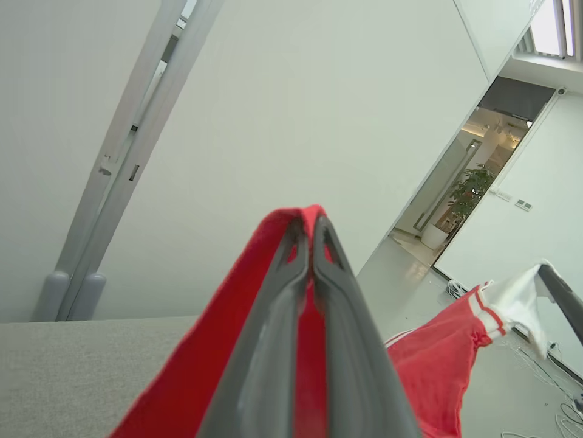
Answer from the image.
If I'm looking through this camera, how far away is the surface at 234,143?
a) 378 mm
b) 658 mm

b

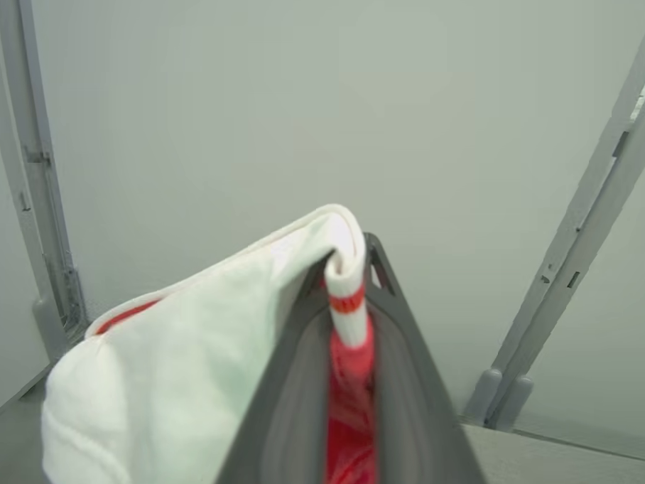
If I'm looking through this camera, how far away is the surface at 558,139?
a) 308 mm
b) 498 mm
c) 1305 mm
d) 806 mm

b

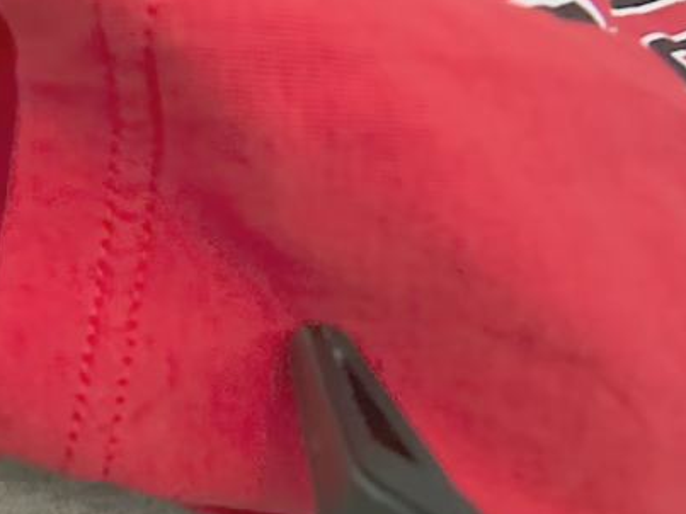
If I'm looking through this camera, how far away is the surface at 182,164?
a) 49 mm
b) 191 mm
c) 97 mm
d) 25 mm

c

